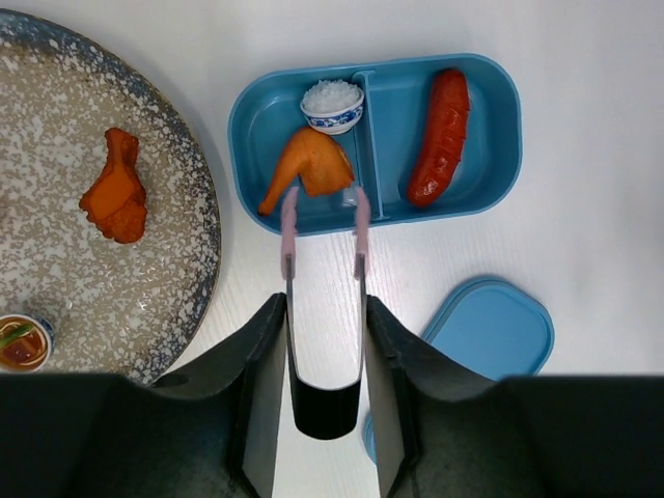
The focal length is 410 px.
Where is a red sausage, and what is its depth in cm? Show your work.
Position in the image: (441, 149)
Edge pixels: (426, 205), (459, 70)
Span in the image = sqrt((459 - 426)^2 + (205 - 70)^2) = 139 px
True span: about 9.3 cm
Depth = focal length * true span / span in the image = 410 * 9.3 / 139 = 27.4 cm
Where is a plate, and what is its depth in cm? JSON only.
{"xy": [126, 305], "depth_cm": 29.1}
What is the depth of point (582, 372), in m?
0.348
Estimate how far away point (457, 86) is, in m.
0.269
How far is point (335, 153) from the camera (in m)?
0.271
